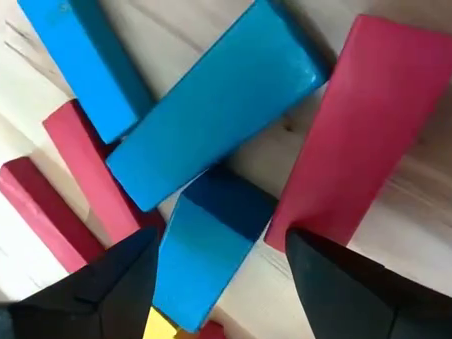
Operator: Suppose the image is rotated so its left edge becomes the top edge. Would the blue block at (x=203, y=254) be below or above the red block at (x=373, y=130)?
A: below
B: above
Robot: B
Operator: If the red block at (x=373, y=130) were nudged slightly to the right from the camera's view, would the red block at (x=373, y=130) and the blue block at (x=203, y=254) end up closer together or further apart?
A: closer together
B: further apart
Robot: B
